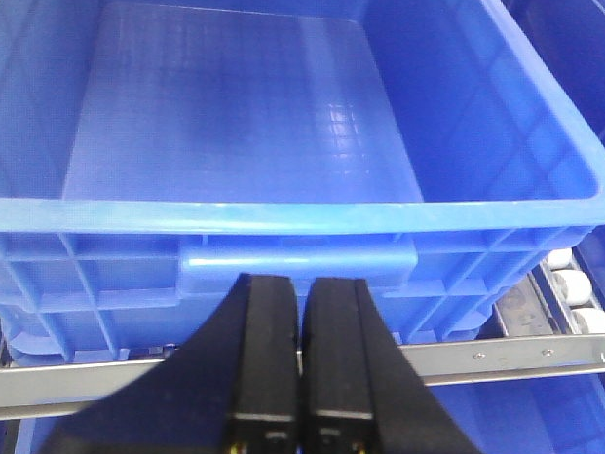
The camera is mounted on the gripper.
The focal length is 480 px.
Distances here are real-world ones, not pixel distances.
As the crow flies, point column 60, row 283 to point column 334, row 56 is 409 mm.
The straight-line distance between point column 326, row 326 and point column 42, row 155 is 300 mm.
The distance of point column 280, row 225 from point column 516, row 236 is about 123 mm.
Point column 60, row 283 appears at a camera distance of 226 mm.
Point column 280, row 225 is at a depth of 192 mm.
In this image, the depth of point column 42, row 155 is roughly 326 mm.
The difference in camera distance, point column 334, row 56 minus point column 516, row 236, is 296 mm.
